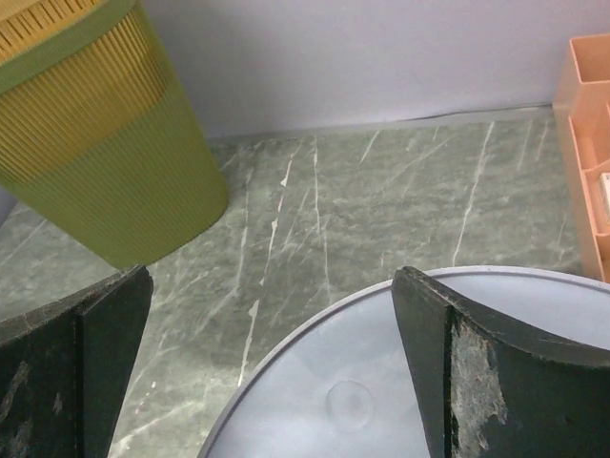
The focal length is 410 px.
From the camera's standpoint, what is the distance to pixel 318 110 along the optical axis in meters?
0.620

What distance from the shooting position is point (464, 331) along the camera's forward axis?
3.66 inches

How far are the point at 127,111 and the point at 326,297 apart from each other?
0.282 meters

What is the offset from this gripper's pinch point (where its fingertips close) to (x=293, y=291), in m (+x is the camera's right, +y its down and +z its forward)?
(-0.002, 0.054, 0.327)

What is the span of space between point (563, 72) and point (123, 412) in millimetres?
641

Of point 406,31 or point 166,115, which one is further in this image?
point 406,31

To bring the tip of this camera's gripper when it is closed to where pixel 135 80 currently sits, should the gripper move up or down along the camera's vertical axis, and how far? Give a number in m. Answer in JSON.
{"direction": "up", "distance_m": 0.158}

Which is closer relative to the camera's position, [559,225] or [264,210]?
[559,225]

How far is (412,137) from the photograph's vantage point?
572 millimetres

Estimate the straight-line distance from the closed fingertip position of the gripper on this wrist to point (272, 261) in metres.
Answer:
0.359

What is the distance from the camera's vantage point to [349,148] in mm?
589

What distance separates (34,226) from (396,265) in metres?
0.580

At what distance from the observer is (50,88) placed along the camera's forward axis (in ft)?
1.101

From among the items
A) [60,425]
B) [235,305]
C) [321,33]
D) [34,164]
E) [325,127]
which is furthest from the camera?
[325,127]

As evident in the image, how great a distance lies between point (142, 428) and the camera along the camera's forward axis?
16.61 inches

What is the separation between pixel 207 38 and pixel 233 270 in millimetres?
312

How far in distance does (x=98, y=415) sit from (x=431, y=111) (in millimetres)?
582

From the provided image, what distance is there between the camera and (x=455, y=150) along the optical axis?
541 millimetres

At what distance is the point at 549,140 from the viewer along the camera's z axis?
20.26 inches

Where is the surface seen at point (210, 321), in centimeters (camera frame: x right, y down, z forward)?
(-11.1, 10.7, 47.8)

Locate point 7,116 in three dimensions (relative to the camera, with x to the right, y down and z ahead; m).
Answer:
(-0.253, -0.095, 0.336)

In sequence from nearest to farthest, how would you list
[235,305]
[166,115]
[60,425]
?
[60,425]
[166,115]
[235,305]

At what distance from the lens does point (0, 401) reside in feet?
0.229

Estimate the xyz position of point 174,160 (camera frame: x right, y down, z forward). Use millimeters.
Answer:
(-150, -78, 469)

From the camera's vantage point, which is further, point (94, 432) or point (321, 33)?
point (321, 33)

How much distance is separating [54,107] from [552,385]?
40.4 cm

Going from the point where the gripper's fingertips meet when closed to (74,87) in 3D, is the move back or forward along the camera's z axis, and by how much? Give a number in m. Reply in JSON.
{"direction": "forward", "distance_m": 0.198}
